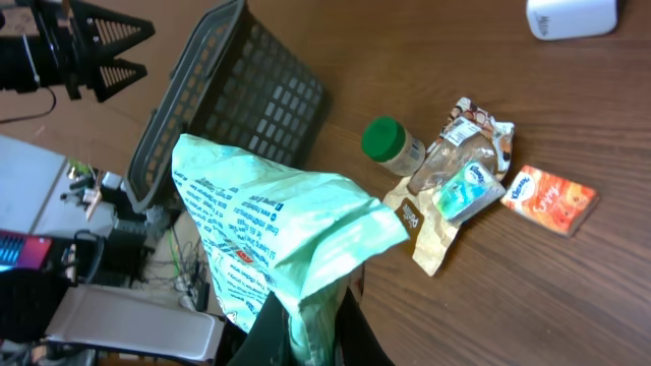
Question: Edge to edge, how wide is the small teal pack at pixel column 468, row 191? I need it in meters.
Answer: 0.05

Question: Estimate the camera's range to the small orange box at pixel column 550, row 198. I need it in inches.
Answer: 14

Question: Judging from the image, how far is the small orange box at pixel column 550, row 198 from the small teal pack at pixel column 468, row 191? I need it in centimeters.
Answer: 8

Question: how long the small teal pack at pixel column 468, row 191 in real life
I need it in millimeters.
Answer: 75

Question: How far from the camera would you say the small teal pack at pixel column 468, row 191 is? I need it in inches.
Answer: 15

